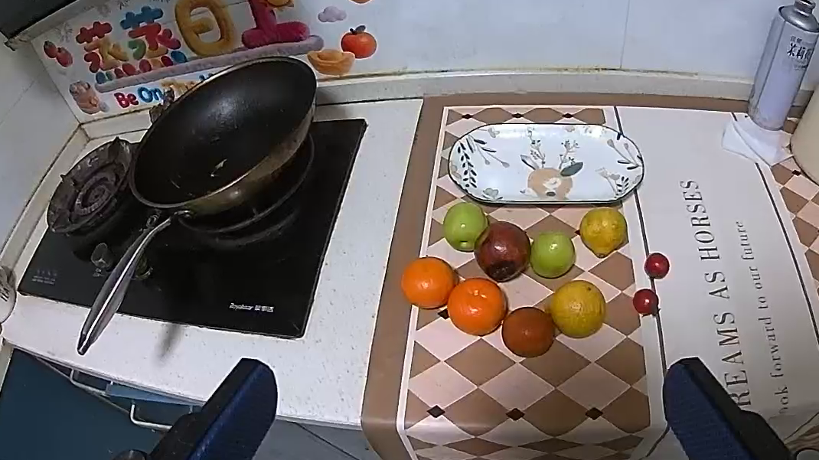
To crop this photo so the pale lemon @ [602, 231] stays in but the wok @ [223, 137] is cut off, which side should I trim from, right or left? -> Left.
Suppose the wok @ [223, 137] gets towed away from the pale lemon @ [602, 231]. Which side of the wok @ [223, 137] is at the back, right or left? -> Right.
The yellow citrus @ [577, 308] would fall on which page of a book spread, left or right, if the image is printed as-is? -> Right.
